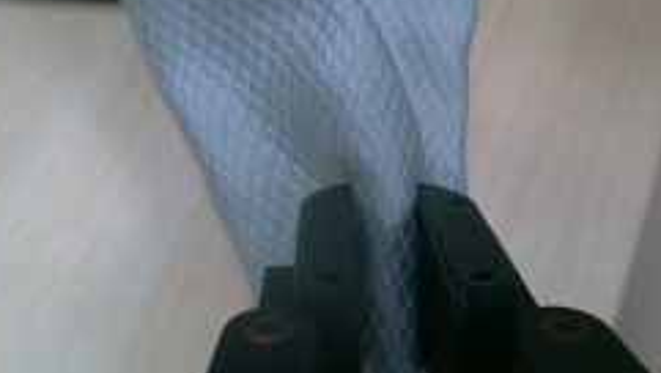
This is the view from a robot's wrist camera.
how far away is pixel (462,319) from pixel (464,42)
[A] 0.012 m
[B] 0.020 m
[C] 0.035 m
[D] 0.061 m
D

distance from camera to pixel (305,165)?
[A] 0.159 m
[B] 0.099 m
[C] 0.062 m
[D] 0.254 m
B

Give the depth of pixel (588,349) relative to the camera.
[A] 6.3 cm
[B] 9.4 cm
A

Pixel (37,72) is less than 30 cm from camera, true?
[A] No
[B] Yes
B

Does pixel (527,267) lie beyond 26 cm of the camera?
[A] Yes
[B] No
B

